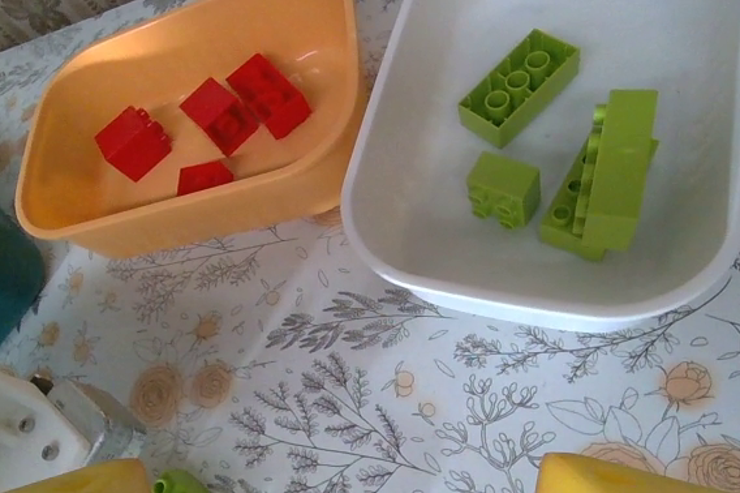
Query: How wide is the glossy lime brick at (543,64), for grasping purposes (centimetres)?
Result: 4 centimetres
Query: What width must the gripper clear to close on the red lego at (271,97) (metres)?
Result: 0.03 metres
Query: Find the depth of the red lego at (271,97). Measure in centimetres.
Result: 35 centimetres
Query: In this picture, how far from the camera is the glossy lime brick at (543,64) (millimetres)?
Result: 280 millimetres
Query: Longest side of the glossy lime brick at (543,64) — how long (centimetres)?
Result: 7 centimetres
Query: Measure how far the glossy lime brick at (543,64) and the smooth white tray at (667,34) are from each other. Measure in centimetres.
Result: 7 centimetres
